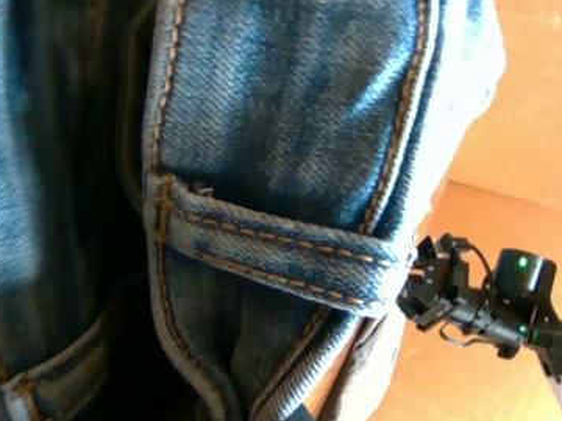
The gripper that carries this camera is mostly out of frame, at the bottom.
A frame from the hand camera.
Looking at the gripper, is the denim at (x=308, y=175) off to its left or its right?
right
